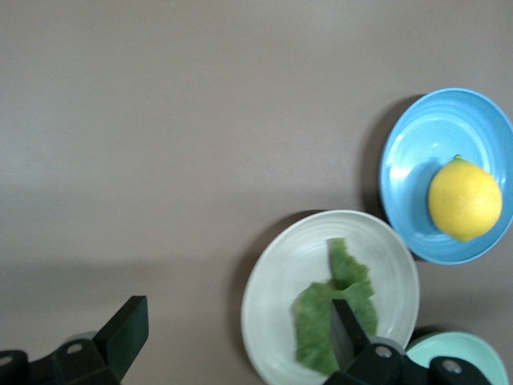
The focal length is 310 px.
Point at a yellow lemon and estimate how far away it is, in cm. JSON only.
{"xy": [465, 199], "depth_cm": 31.1}
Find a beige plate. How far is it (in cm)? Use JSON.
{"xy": [280, 289], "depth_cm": 31.8}
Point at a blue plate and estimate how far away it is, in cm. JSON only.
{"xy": [409, 160], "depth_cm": 35.2}
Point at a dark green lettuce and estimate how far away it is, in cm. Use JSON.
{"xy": [314, 325], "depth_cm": 32.0}
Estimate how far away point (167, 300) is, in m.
0.294
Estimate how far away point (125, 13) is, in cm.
27.5
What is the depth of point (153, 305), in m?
0.291
